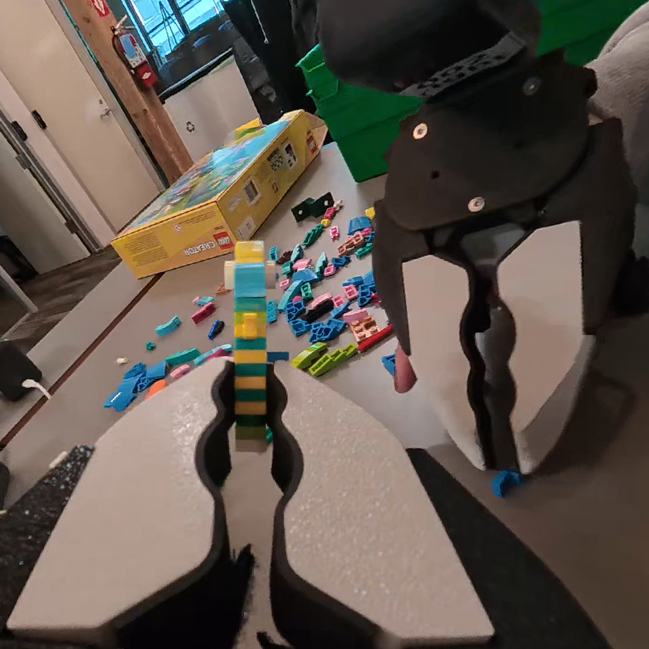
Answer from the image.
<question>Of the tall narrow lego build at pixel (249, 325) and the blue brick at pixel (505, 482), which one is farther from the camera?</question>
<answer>The blue brick is deeper.</answer>
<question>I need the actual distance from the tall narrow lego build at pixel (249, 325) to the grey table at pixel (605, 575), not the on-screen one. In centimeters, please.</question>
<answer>Estimated: 14 cm.</answer>
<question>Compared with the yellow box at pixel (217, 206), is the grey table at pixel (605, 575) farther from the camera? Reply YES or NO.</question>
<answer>NO</answer>
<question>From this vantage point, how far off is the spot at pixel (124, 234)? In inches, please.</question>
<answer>I'd say 24 in.</answer>
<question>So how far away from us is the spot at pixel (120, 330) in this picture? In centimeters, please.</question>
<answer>Approximately 53 cm.</answer>
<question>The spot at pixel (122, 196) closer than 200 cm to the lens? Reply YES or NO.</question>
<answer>NO</answer>
